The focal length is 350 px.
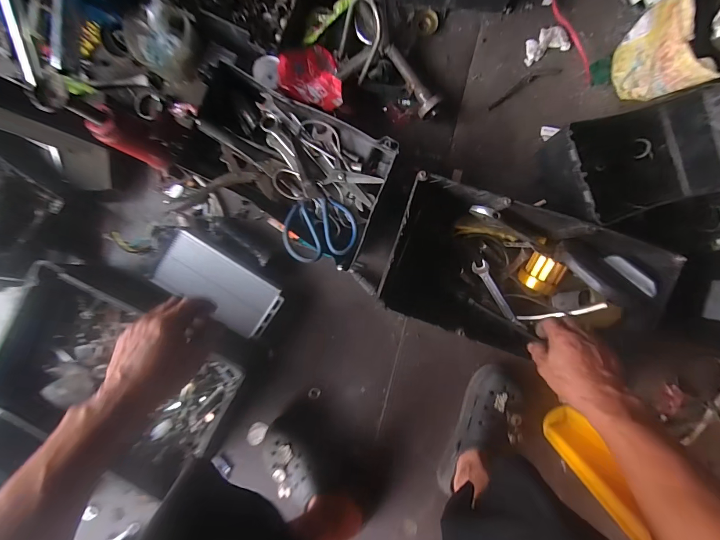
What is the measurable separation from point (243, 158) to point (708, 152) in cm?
73.5

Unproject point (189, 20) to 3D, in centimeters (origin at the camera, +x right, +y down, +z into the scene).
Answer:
(-29.6, -43.1, 60.9)

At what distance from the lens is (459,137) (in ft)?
2.188

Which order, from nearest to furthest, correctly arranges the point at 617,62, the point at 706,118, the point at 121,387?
the point at 121,387, the point at 706,118, the point at 617,62

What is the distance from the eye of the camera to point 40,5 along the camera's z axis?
21.66 inches

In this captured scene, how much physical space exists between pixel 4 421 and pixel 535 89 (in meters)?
1.103

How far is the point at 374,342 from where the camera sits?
0.664m

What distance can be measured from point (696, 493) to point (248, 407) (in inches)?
24.84

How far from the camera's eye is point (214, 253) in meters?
0.614

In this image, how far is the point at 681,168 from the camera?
0.576 meters

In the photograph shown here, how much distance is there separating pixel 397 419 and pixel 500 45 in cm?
72.2

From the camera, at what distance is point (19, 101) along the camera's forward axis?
490 millimetres

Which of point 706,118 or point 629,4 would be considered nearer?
point 706,118

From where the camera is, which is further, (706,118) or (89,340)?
(89,340)

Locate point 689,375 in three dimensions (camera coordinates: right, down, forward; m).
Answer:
(0.608, 0.194, 0.651)

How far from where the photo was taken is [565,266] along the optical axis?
553 millimetres

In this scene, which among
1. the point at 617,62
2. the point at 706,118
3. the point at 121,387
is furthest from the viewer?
the point at 617,62

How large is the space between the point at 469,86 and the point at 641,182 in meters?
0.353

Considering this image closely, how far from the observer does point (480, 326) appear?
23.36 inches

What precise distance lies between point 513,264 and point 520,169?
0.630 ft

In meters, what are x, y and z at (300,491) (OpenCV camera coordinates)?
(-0.101, 0.376, 0.597)

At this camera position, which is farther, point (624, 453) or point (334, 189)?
point (334, 189)

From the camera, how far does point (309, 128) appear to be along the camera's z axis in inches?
24.50
